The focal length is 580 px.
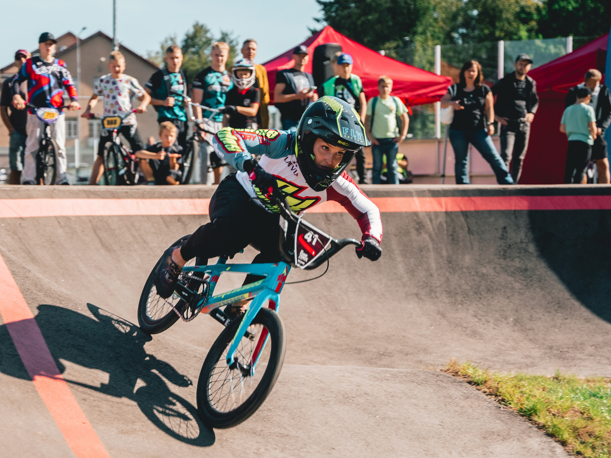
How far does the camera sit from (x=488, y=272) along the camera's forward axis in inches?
285

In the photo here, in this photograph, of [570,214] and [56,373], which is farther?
[570,214]

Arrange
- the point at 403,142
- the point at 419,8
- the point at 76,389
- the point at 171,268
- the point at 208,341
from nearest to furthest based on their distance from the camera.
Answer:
the point at 76,389 < the point at 171,268 < the point at 208,341 < the point at 403,142 < the point at 419,8

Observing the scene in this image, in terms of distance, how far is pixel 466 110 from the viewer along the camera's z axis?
30.5 ft

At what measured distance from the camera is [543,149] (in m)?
15.6

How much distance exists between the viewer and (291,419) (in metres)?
3.84

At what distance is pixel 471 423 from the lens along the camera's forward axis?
4.02 metres

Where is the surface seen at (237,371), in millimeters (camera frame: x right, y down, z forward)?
(-431, 901, 3637)

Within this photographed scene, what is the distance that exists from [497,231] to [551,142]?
9.07 metres

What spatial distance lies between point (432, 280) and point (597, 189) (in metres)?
2.89

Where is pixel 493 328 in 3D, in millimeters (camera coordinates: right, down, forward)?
(2058, 1089, 6371)

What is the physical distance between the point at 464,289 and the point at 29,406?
199 inches

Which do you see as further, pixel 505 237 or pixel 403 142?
pixel 403 142

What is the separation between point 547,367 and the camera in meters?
5.64

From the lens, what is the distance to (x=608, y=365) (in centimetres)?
578

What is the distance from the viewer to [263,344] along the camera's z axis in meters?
3.60

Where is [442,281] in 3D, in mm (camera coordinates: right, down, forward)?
(1667, 636, 7061)

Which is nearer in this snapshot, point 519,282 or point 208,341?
point 208,341

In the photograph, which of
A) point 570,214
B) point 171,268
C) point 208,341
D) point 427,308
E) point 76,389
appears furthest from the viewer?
point 570,214

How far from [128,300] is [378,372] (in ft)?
8.71

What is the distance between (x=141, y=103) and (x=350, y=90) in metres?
3.19

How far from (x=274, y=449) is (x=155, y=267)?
2011mm

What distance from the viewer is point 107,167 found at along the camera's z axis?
855 centimetres
